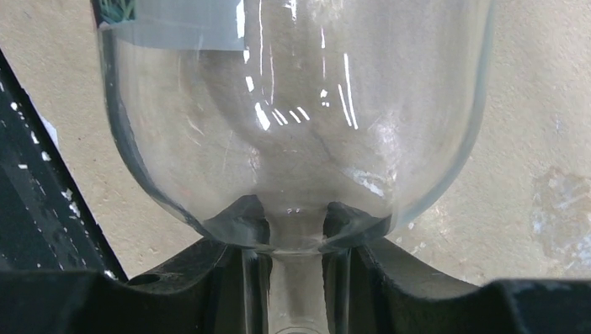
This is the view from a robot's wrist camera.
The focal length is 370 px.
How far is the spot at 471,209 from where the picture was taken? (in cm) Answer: It's roughly 14.8 cm from the lens.
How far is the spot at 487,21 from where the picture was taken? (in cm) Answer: Somewhere near 13.2 cm.
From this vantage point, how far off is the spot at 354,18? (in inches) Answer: Depth: 5.2 in.
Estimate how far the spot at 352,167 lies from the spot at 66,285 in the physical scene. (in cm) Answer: Somewhere around 12.2 cm.
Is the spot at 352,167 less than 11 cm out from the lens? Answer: no
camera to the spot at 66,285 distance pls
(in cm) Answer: Estimated at 3.5 cm.
